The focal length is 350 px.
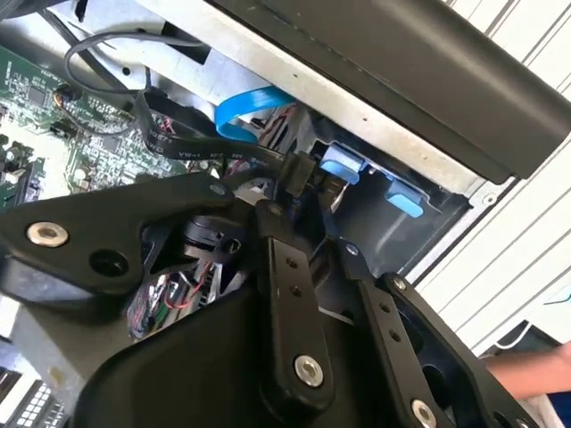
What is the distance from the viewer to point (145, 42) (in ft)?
0.574

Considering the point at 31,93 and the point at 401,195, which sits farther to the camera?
the point at 31,93

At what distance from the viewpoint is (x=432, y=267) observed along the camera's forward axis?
0.157m

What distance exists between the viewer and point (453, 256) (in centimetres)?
35.9

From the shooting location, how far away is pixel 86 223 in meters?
0.075

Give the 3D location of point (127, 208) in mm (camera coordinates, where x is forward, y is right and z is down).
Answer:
(86, -39, -1)

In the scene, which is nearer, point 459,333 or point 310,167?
point 310,167

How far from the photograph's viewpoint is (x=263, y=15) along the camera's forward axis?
10.8 centimetres

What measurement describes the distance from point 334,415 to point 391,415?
0.011 m

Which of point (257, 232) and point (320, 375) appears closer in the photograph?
point (320, 375)

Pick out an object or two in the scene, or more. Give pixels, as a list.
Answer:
- black wire connector [299, 169]

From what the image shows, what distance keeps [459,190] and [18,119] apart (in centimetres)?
31.5

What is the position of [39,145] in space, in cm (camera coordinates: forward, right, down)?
(28.3, -19.8, -5.4)

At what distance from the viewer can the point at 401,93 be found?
118mm

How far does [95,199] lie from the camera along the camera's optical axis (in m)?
0.083

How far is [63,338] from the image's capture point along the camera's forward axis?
62 millimetres

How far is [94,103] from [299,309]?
26.1 cm

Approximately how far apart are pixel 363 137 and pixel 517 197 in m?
0.274
